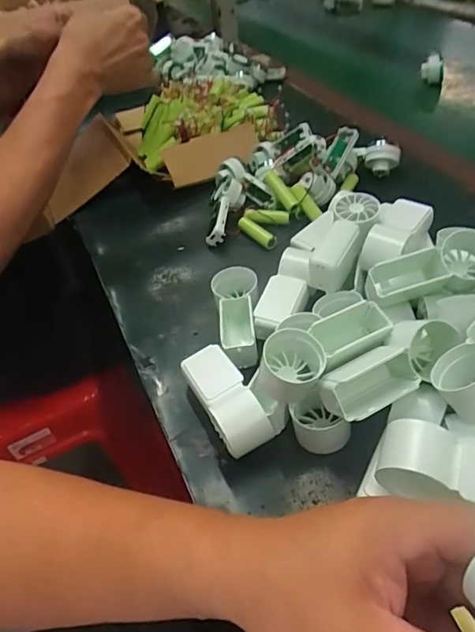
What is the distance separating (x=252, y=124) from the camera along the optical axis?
62.2 cm

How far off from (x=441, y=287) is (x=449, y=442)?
15.1 centimetres

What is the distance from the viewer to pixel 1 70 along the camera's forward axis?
0.634 m

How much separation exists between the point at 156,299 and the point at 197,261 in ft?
0.209

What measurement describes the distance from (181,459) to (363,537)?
0.566ft

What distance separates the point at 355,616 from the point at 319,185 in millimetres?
420

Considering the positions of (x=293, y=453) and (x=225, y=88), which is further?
(x=225, y=88)

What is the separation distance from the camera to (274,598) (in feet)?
0.648

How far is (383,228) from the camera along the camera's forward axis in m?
0.406

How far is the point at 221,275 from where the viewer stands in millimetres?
435

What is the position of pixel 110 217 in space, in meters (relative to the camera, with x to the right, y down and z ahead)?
(-0.158, -0.122, 0.607)

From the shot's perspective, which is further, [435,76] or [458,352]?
[435,76]

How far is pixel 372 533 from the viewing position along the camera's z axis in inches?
7.81

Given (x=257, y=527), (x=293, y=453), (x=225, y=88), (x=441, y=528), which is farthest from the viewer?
(x=225, y=88)

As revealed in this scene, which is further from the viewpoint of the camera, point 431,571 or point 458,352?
point 458,352

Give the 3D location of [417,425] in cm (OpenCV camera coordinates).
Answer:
(9.6, 5.9, 26.1)

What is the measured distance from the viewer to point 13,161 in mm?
484

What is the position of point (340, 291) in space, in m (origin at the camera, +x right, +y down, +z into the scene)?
(0.084, -0.020, 0.398)

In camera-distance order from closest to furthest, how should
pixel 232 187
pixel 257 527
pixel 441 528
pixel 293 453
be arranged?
pixel 441 528 < pixel 257 527 < pixel 293 453 < pixel 232 187

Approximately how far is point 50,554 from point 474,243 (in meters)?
0.356

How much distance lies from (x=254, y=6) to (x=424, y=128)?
975 mm

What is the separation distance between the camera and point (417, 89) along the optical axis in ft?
2.567

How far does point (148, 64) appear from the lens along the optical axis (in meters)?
0.573
